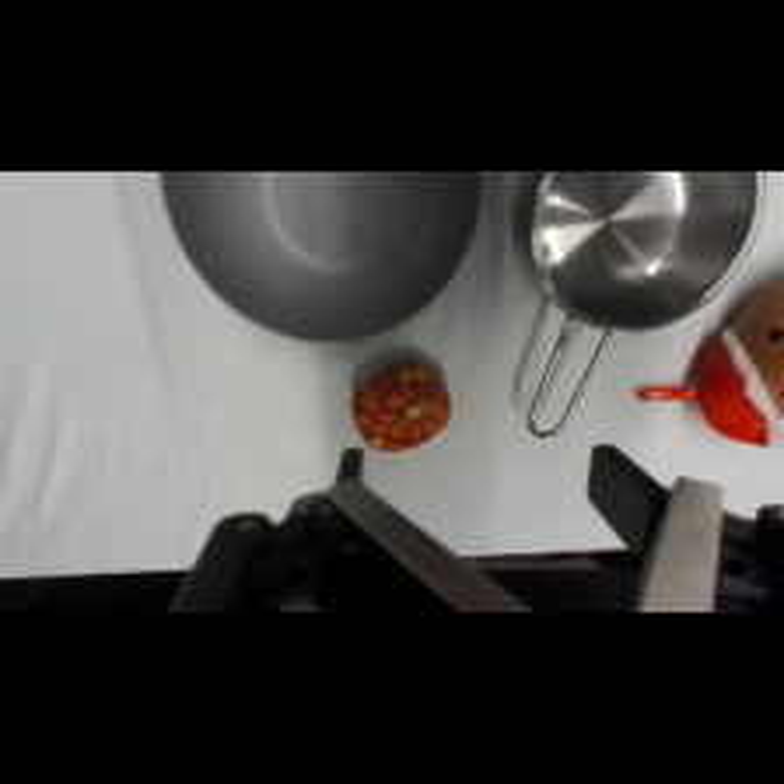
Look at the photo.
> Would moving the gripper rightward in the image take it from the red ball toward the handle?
yes
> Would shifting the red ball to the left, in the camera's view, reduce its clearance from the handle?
no
